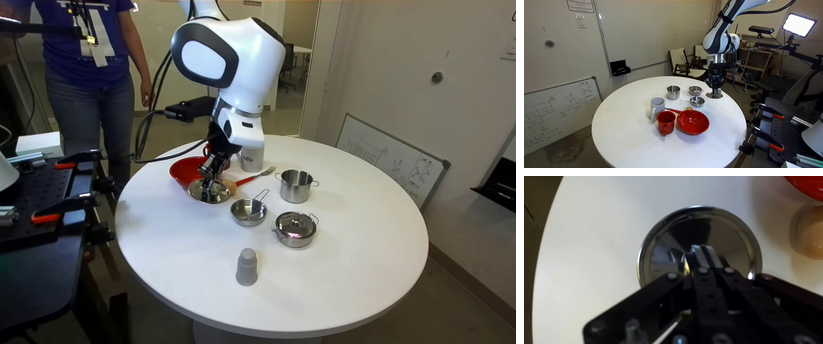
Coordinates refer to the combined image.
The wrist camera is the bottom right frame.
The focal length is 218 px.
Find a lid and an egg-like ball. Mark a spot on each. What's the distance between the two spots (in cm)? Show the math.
Lid: at (662, 258), depth ≈ 18.9 cm
Egg-like ball: at (820, 233), depth ≈ 23.1 cm
Offset in the image plane ≈ 17.0 cm
Depth offset = 23.1 − 18.9 = 4.2 cm
Straight-line distance = √(offset in the image plane² + depth offset²) = √(17.0² + 4.2²) = 17.5 cm
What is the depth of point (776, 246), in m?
0.278
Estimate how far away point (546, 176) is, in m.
1.122
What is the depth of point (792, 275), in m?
0.277
